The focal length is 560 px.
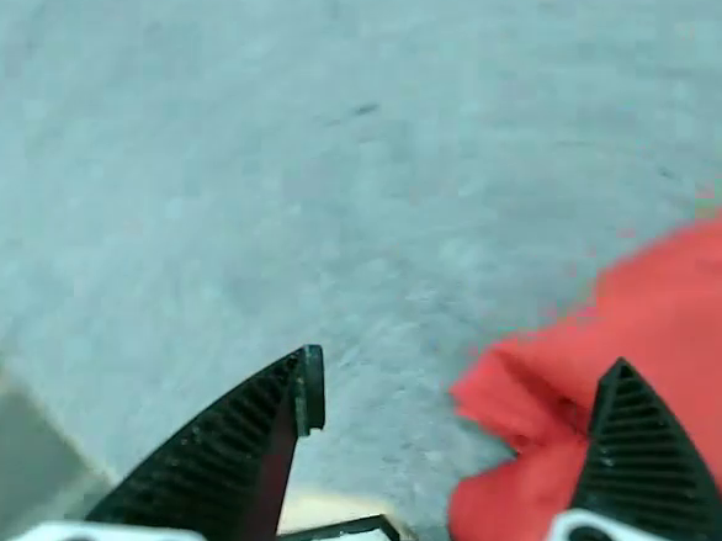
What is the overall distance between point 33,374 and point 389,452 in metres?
0.189

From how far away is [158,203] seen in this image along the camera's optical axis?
0.925ft

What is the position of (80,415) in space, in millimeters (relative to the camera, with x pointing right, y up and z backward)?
(-144, -75, -286)

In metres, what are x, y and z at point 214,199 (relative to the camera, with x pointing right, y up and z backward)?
(-0.074, 0.036, -0.280)

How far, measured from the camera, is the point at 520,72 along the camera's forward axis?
10.52 inches

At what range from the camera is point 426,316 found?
0.271 m

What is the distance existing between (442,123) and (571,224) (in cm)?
7.7

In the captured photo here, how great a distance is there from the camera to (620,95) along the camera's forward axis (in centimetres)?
26.5

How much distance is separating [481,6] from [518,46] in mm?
26

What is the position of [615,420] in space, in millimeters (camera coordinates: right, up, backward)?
(45, -27, -101)

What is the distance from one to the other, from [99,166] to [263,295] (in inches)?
4.26

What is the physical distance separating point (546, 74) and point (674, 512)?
0.747 feet

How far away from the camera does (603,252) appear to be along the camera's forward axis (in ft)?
0.881

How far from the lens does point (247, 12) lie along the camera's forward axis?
0.946ft

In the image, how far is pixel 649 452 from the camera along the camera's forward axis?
93 mm

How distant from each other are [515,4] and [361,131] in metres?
0.093

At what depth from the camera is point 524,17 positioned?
0.267 m

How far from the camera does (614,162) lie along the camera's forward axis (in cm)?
26.5
